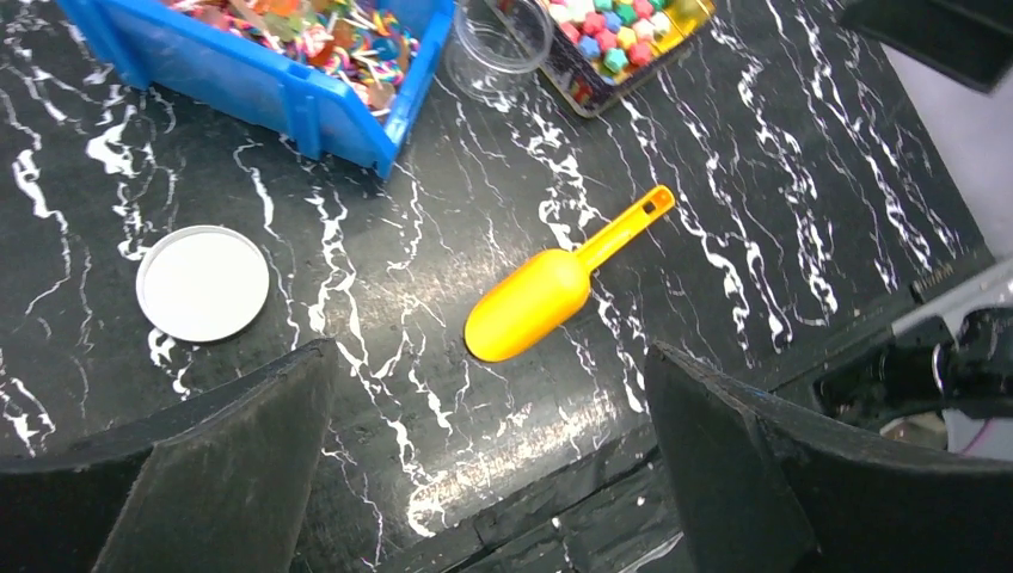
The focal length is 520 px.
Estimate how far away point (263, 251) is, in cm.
39.3
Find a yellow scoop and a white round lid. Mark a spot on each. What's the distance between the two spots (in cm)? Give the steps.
Yellow scoop: pixel (539, 295), depth ≈ 40.9 cm
White round lid: pixel (202, 273), depth ≈ 37.4 cm
Offset across the image ≈ 24.9 cm
Depth offset = 40.9 − 37.4 = 3.5 cm
Straight-line distance = √(offset across the image² + depth offset²) = √(24.9² + 3.5²) = 25.1 cm
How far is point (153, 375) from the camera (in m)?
0.356
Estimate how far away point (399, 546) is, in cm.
37.6
